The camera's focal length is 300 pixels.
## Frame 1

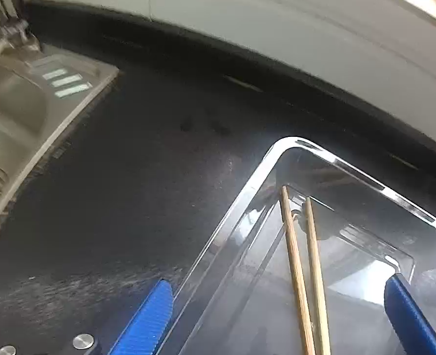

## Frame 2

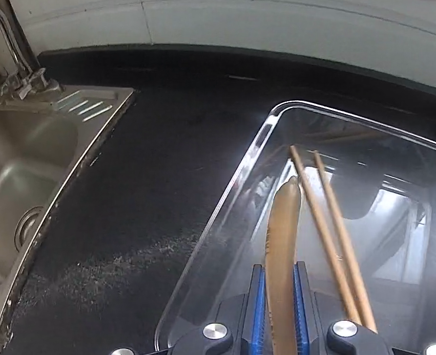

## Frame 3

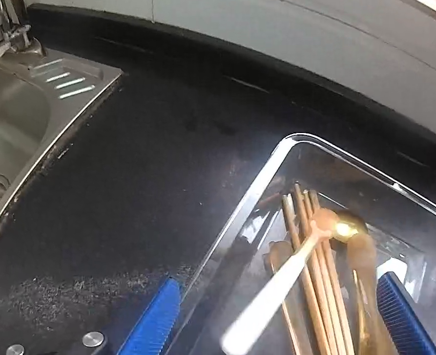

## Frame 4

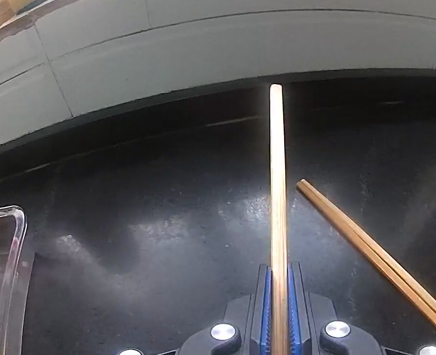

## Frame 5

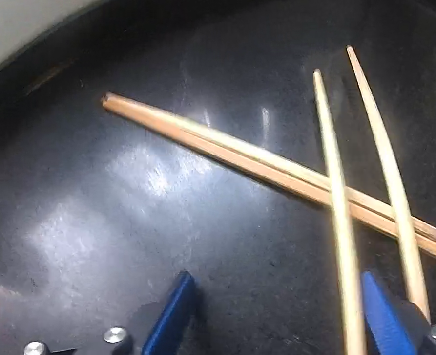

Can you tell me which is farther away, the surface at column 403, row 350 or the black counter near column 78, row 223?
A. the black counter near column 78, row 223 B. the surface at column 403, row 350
A
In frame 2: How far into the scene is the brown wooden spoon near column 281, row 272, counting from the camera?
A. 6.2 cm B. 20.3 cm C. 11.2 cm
C
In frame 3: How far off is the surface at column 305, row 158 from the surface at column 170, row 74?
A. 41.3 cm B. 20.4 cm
B
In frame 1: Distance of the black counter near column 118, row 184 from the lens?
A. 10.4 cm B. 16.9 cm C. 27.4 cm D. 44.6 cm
C
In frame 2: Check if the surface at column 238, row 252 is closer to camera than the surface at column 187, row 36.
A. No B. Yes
B
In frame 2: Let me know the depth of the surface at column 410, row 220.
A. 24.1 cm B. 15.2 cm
A
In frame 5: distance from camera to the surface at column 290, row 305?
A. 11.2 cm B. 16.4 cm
A
